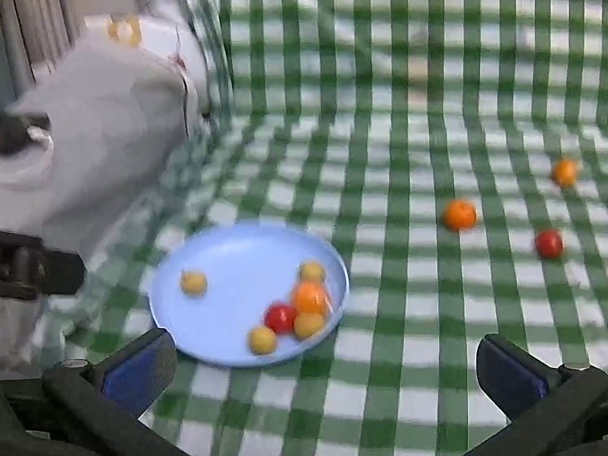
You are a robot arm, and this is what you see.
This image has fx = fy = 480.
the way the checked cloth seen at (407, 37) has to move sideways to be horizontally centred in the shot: left.
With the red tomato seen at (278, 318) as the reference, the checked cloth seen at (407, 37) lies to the right in the picture.
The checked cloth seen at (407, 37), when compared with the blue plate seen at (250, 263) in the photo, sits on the right.
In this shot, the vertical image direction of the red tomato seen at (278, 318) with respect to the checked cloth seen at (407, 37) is down.
